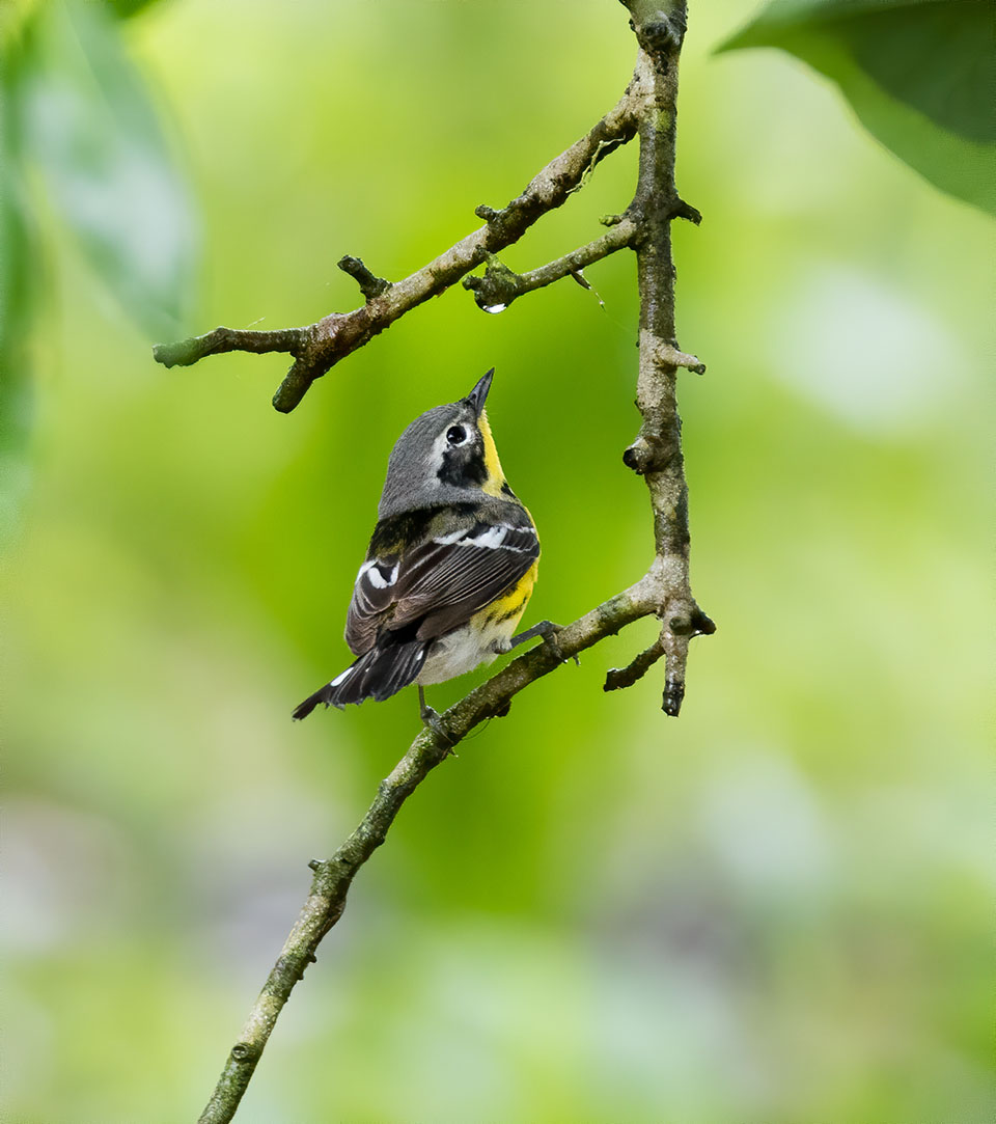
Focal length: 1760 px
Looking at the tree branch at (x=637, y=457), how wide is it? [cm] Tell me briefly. Just about 12.5 cm.
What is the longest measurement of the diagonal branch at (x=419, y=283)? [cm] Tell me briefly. around 12.6 cm
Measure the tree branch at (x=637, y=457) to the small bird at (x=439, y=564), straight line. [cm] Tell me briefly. Just about 15.7 cm.
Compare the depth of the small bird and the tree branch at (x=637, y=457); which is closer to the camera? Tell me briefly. The tree branch, it seems.
